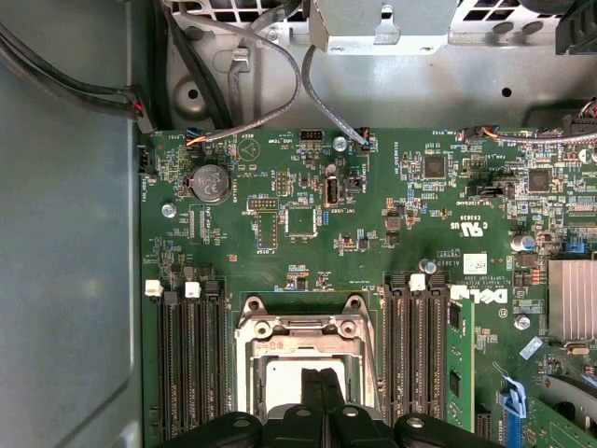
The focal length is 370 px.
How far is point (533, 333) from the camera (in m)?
0.203
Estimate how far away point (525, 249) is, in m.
0.196
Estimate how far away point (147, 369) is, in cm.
20.4
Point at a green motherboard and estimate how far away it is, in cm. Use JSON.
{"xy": [446, 228], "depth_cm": 20.3}
